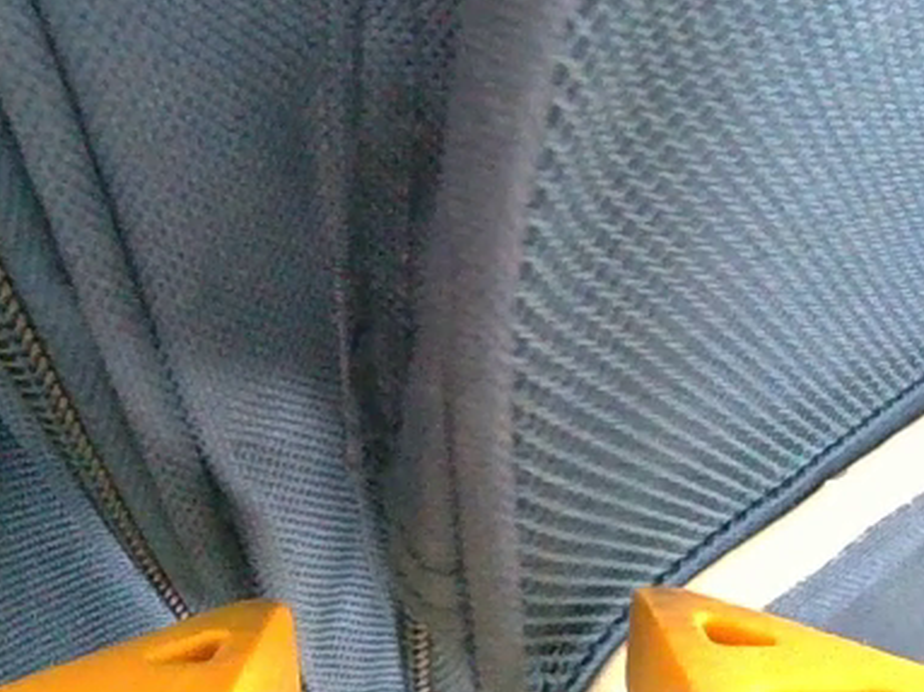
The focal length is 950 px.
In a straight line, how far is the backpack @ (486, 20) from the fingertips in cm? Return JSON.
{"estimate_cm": 5.9}
